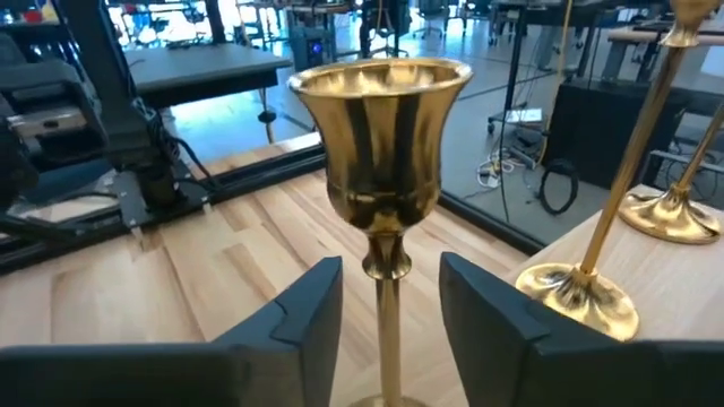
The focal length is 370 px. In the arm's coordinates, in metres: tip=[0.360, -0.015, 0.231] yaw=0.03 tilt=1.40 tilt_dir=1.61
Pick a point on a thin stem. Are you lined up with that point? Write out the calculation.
Thin stem: pixel (385, 329)
Where the gripper would land if lowered vertically: (394, 267)
Error right in the image ≈ -0.003 m
Error up in the image ≈ -0.016 m
Image right, in the arm's axes = (cos(yaw), sin(yaw)) = (cos(0.03), sin(0.03)) = (1.000, 0.030)
Image up, in the arm's axes = (-sin(yaw), cos(yaw)) = (-0.030, 1.000)
Move = error right × image right + error up × image up = -0.003 × (1.000, 0.030) + (-0.016) × (-0.030, 1.000) = (-0.003, -0.016) m
Goal = tip + move = (0.360, -0.015) + (-0.003, -0.016) = (0.357, -0.031) m
Length of the move = √((-0.003)² + (-0.016)²) = 0.016 m
Lined up (within 0.02 m)? 0.016 < 0.02, so yes
